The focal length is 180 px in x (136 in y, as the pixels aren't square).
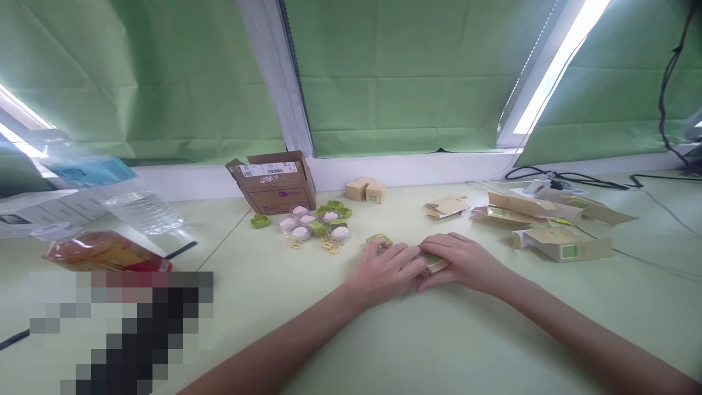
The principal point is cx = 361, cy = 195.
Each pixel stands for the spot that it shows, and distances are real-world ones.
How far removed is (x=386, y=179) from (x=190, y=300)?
645 millimetres

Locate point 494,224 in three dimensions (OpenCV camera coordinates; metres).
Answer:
(0.345, 0.098, 0.454)

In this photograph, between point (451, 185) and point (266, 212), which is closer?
point (266, 212)

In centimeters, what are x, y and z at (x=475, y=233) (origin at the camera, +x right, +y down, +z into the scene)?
(27.8, 12.2, 42.6)

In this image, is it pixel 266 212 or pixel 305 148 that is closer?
pixel 266 212

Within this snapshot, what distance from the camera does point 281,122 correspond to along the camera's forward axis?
548 millimetres

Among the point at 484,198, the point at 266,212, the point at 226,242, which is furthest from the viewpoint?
the point at 484,198

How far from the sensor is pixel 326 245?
0.391m

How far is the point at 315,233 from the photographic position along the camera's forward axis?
1.370 feet

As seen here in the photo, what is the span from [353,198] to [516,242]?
42.9 centimetres

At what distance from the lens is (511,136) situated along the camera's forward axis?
0.660 meters

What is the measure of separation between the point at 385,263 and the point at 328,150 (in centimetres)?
57.0

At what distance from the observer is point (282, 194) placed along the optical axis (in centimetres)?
47.3

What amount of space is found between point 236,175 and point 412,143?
60.4 centimetres

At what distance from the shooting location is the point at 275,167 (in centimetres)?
43.3

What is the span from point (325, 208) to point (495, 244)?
1.432 ft

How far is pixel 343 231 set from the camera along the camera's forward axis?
396 mm

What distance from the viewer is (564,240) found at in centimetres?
34.6

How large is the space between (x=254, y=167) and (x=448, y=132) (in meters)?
0.680

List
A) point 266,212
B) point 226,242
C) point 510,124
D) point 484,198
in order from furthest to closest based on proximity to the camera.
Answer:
point 510,124, point 484,198, point 266,212, point 226,242

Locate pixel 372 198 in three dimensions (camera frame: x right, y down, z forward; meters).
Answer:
(0.038, 0.010, 0.552)

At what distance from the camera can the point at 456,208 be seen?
50.4 cm

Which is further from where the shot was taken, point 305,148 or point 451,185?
point 451,185
